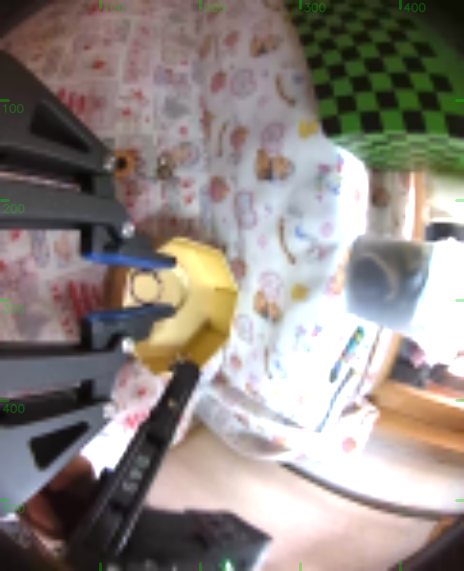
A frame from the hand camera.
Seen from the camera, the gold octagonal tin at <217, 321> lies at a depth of 10 inches.
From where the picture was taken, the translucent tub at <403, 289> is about 5 inches away.
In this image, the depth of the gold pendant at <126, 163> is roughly 6 inches.
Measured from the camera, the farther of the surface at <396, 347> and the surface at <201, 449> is the surface at <201, 449>.
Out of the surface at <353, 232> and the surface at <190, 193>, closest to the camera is the surface at <353, 232>.
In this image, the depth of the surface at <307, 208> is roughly 6 inches.
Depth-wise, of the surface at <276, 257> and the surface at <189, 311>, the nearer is the surface at <276, 257>.
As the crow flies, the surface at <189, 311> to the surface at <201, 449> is 10 inches.
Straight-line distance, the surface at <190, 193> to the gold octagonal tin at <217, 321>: 5 inches.
